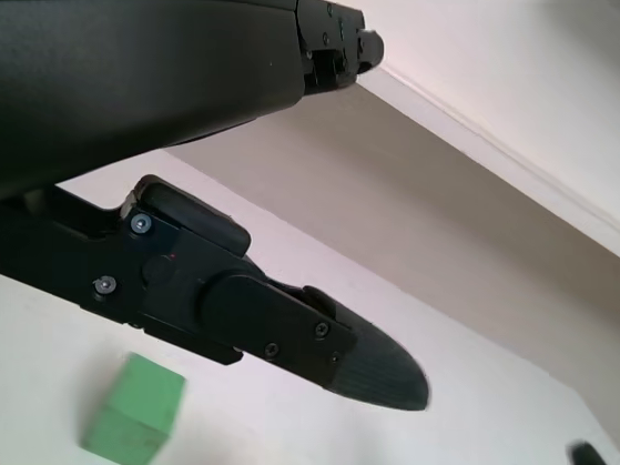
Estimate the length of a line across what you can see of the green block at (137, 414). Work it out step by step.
Actual size ~ 4.3 cm
Edge pixels: (107, 399), (170, 431)
Apparent size = sqrt((170 - 107)**2 + (431 - 399)**2) = 71 px
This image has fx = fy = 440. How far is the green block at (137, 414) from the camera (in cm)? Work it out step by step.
Distance = focal length * actual size / apparent size = 440 * 4.3 / 71 = 26.6 cm
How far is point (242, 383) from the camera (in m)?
0.378
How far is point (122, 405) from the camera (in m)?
0.261
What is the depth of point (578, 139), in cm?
57.9
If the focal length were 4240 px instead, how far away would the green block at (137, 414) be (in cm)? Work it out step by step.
Distance = focal length * actual size / apparent size = 4240 * 4.3 / 71 = 256.8 cm
